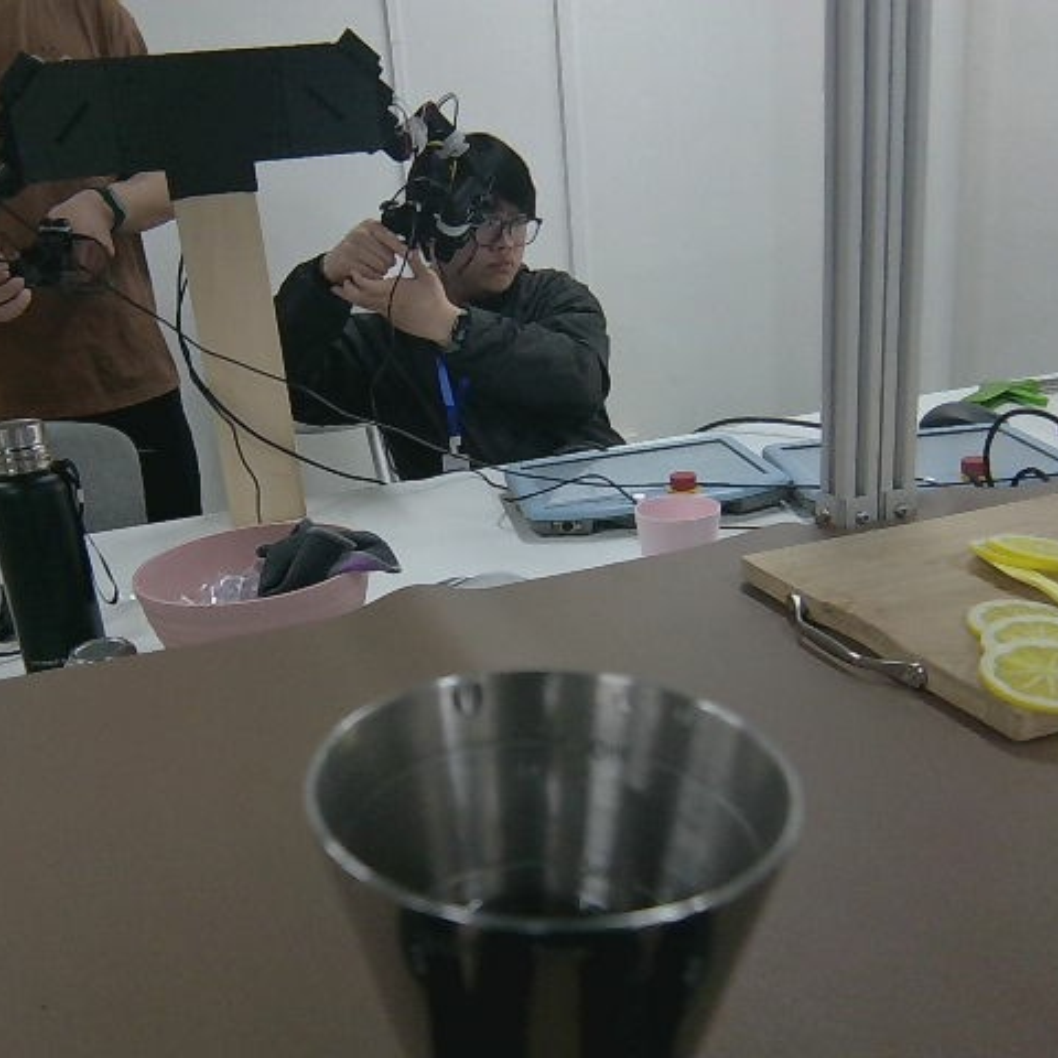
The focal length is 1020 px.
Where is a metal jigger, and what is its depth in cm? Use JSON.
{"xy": [556, 847], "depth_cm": 12.4}
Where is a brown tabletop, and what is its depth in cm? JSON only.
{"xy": [76, 838], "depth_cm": 47.7}
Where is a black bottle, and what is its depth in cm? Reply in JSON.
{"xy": [31, 541], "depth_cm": 83.4}
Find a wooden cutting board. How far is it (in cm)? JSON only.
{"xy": [889, 602], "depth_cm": 59.4}
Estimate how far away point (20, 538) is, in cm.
83.1
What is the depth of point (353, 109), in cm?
119.4
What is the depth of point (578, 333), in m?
1.611
